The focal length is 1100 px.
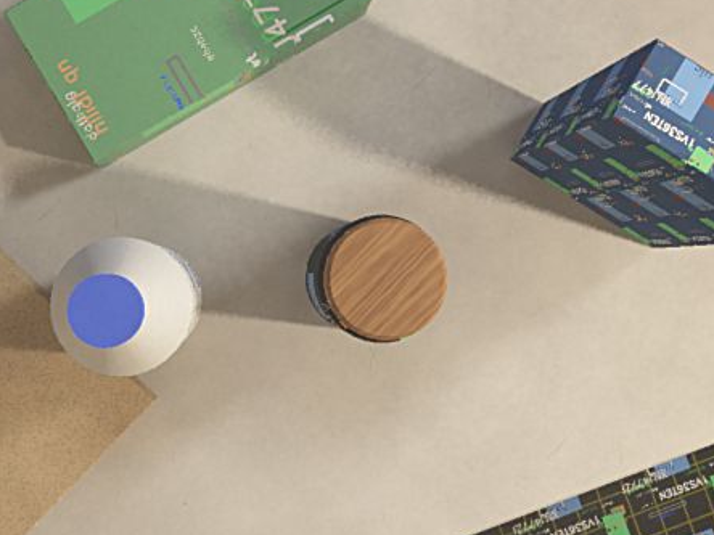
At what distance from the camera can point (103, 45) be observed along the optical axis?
587 mm

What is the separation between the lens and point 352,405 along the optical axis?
64.0 cm

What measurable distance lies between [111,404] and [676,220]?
31.5cm

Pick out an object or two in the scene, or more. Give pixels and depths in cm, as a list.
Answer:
- jar [377, 278]: 50.8 cm

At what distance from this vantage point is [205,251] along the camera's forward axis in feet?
2.07

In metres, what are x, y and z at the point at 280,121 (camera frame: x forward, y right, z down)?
(0.637, -0.044, -0.085)

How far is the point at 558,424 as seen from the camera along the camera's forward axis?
653 millimetres

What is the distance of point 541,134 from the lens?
601 mm

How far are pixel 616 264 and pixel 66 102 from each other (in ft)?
1.08

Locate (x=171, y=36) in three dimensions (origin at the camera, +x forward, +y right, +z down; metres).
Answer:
(0.590, -0.100, -0.125)

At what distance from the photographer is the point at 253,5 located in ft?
1.95

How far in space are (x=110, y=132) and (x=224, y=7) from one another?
0.09 metres

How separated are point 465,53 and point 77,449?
1.036ft

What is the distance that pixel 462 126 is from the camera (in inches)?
25.50

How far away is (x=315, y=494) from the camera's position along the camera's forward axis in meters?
0.64
